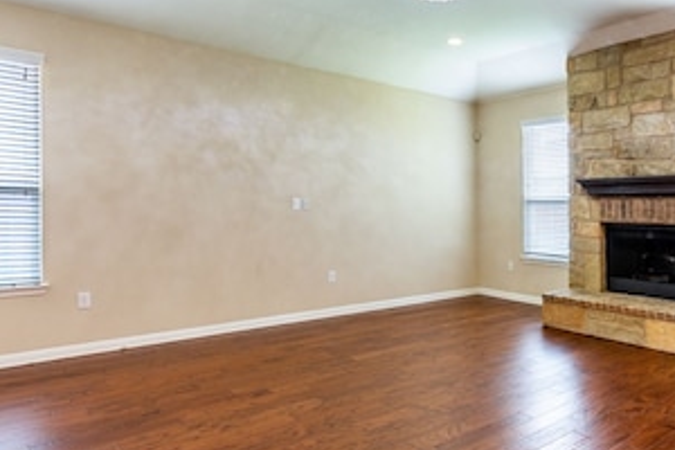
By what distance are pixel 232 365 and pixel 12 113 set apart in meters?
2.43

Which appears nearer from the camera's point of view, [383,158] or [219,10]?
[219,10]

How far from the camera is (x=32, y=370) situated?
445 centimetres

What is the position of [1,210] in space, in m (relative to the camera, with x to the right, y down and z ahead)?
(-2.28, -0.12, 4.58)

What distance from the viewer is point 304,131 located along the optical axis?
18.7 feet

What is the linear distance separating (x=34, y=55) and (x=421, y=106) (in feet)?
12.1

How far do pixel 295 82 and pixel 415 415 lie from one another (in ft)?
12.2

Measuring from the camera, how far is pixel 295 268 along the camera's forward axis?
5.71 m

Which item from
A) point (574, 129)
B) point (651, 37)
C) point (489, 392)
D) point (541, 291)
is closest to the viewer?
point (489, 392)

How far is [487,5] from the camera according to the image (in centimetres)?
408

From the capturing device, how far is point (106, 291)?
4.89 m

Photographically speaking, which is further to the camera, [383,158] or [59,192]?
[383,158]

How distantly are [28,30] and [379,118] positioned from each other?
3129 mm

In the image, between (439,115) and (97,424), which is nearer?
(97,424)

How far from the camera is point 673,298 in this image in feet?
13.5

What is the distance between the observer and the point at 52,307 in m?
4.73

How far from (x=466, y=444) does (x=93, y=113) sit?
3850 millimetres

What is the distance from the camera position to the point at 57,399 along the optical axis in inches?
148

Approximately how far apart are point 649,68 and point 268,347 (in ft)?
13.3

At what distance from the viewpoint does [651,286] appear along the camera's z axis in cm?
432

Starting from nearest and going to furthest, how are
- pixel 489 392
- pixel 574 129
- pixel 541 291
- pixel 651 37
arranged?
pixel 489 392, pixel 651 37, pixel 574 129, pixel 541 291

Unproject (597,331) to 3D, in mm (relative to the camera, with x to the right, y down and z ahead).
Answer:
(2290, 938, 4301)

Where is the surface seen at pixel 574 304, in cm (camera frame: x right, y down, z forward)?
(218, 73, 451)
